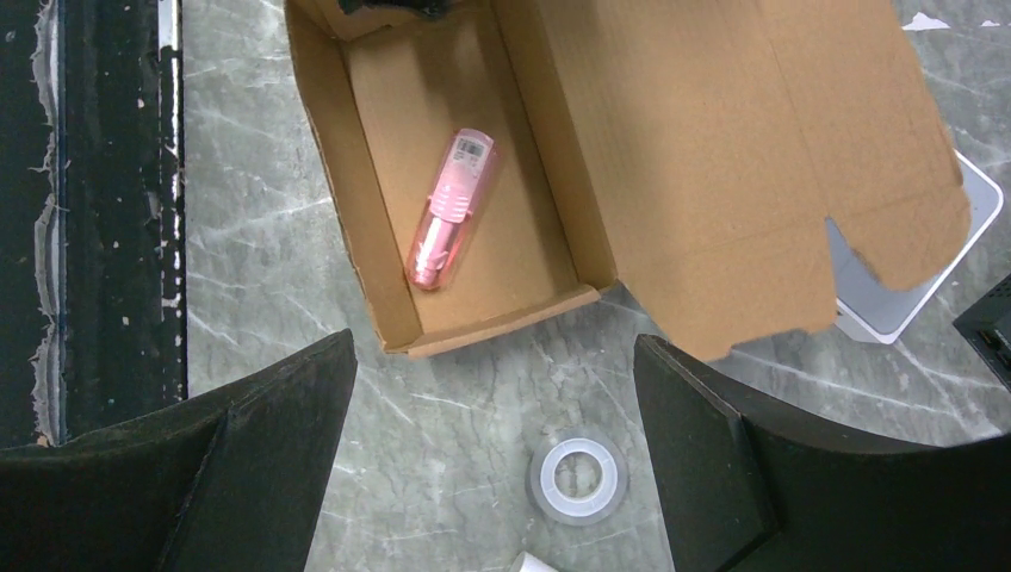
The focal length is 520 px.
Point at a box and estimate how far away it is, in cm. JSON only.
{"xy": [711, 124], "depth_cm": 21.2}
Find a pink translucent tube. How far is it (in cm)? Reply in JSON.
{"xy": [469, 163], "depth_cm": 26.5}
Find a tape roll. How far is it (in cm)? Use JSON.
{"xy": [581, 511], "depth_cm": 26.9}
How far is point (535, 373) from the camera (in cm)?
27.6
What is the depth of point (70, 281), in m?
0.272
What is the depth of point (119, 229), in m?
0.275
